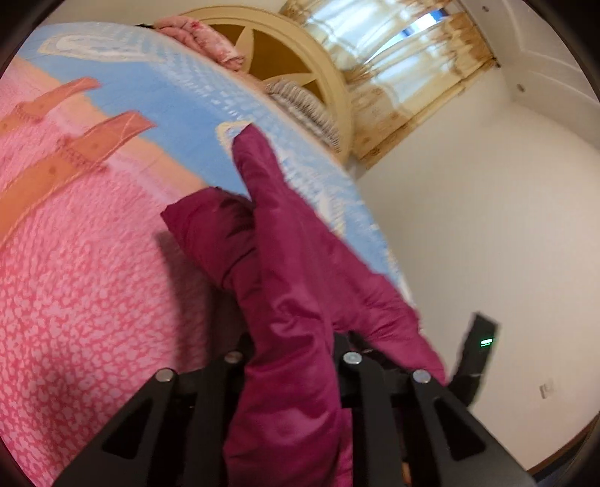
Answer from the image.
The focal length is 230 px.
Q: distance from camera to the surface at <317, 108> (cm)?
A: 123.1
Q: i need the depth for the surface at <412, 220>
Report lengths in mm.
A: 1770
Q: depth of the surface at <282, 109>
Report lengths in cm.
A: 109.8
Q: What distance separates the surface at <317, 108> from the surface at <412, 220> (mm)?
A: 1193
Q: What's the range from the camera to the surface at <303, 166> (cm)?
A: 56.3
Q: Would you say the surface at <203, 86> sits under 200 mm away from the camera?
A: no
